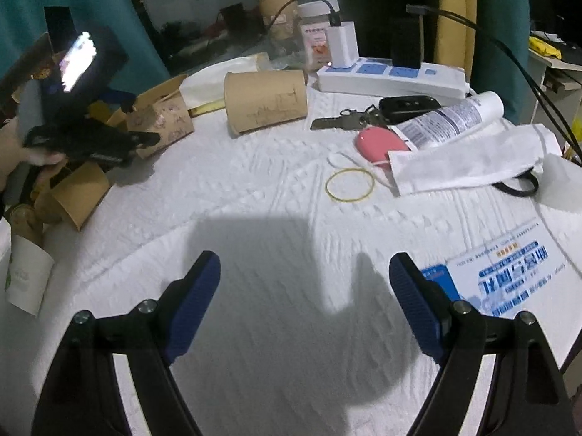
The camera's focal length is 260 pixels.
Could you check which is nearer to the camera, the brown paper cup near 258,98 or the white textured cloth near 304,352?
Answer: Going with the white textured cloth.
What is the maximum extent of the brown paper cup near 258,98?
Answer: My estimate is 3.3 in.
